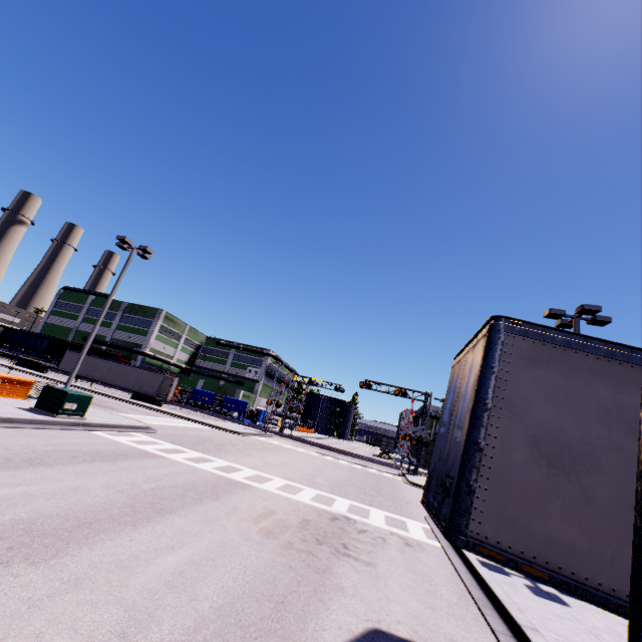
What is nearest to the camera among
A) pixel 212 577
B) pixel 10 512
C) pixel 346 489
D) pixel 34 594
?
pixel 34 594

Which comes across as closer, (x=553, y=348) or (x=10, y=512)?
(x=553, y=348)

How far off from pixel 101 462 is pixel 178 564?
20.3 ft

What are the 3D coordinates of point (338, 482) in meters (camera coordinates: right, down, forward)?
(0.98, 8.96, 17.86)

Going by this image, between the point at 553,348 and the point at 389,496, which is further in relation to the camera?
the point at 389,496

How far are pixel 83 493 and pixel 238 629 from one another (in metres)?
5.15

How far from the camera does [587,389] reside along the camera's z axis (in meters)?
3.89

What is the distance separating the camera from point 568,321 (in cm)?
1506

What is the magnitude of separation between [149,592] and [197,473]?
752 cm

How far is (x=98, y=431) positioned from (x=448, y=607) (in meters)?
14.7

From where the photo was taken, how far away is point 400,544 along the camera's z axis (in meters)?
9.48

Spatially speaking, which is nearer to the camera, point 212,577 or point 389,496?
point 212,577

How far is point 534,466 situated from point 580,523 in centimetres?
65

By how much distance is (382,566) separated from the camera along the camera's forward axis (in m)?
7.43

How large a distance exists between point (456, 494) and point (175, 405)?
4533 cm

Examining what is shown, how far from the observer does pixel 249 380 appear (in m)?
67.9

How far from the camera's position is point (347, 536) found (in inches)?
351

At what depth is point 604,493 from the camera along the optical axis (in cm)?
352

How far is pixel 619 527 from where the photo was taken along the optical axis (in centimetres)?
340

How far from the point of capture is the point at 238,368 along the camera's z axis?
69.6 metres

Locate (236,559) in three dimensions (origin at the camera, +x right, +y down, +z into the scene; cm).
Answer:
(-156, 439, 591)

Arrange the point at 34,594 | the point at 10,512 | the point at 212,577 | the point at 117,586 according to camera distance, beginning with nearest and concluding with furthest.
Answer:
1. the point at 34,594
2. the point at 117,586
3. the point at 212,577
4. the point at 10,512

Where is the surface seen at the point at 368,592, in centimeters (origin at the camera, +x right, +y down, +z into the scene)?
(89, 506, 599)
